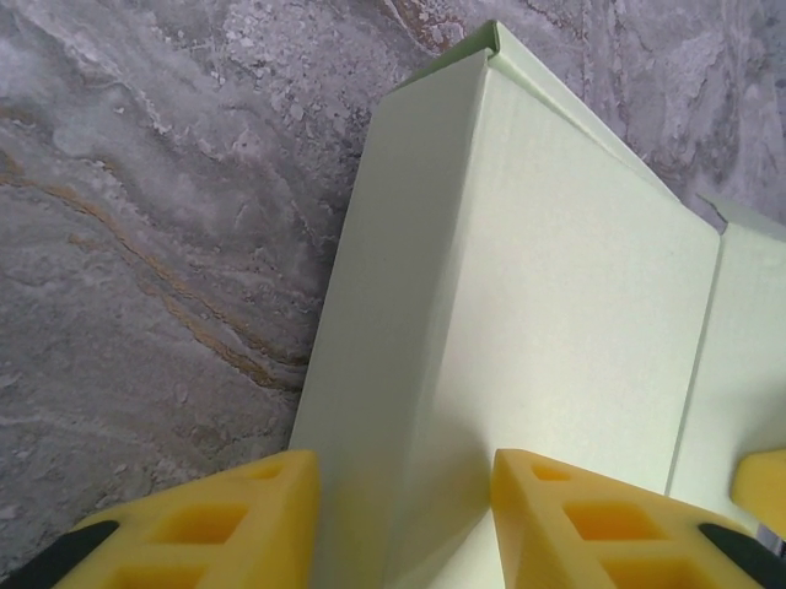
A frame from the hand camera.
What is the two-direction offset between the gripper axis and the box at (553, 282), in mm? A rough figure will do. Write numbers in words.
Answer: Right thirty-two millimetres / up twenty-nine millimetres.
